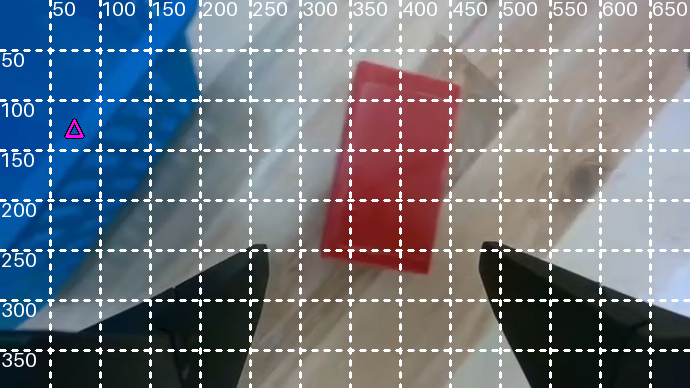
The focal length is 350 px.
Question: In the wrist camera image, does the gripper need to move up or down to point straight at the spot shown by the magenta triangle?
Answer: up

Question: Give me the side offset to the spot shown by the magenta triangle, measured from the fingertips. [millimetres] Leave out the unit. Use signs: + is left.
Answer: +64

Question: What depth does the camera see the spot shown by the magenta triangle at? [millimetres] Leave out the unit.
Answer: 68

